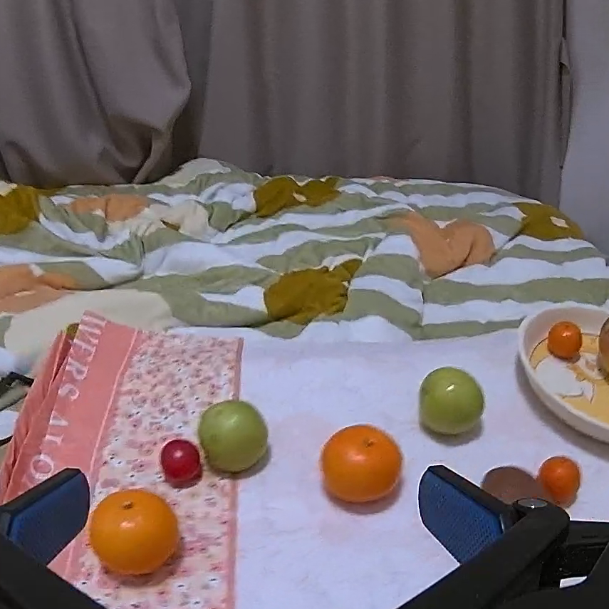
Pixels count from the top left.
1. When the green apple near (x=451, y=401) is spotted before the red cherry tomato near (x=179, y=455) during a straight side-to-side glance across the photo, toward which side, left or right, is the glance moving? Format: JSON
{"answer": "left"}
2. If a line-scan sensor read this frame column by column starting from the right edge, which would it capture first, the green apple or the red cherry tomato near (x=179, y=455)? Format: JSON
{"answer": "the green apple"}
